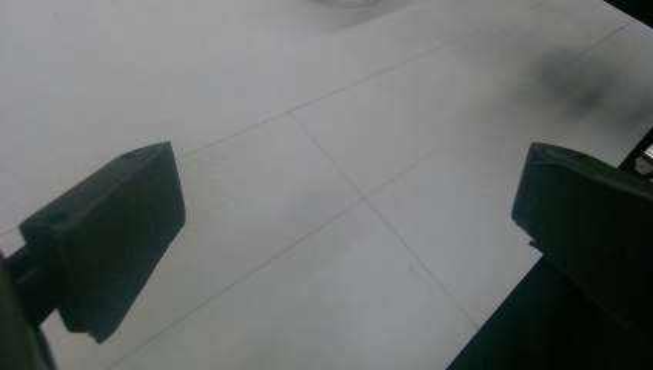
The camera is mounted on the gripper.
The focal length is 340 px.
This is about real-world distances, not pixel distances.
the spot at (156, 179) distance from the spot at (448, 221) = 21.2 cm
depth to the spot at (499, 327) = 20.7 cm
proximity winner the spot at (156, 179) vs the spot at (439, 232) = the spot at (156, 179)
